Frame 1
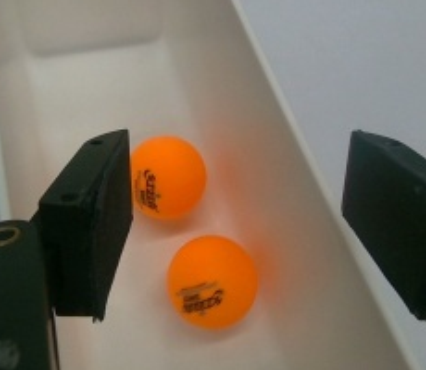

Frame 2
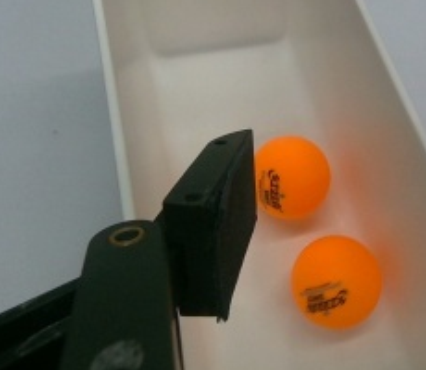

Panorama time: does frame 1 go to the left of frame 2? no
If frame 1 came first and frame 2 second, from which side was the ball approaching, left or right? left
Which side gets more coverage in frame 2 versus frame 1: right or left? left
